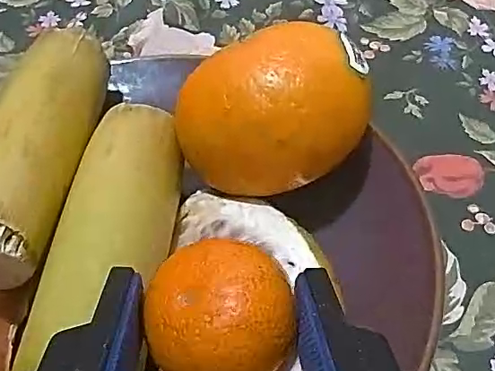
Query: Across, is the orange at x=282, y=102 bigger than 6 inches? Return a boolean.
Result: false
Query: Determine the distance from the brown plate at x=366, y=215 to the orange at x=282, y=102. Measure in inches. A rough figure will do. Write numbers in words.
Result: two inches
Query: Tell me the distance from the viewpoint to the brown plate. Measure in inches. A rough figure will do. Write numbers in words.
Result: seven inches
